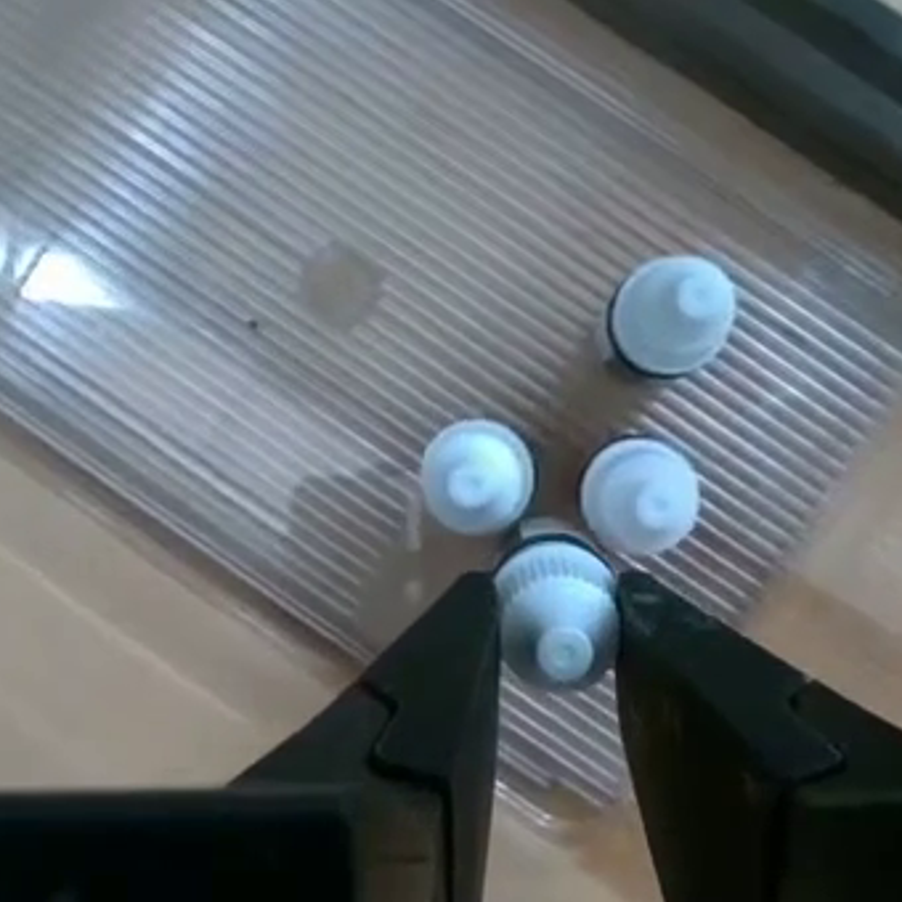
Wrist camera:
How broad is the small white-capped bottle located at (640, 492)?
Approximately 1.9 cm.
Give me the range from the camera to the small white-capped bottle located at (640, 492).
That's 14.1 cm.
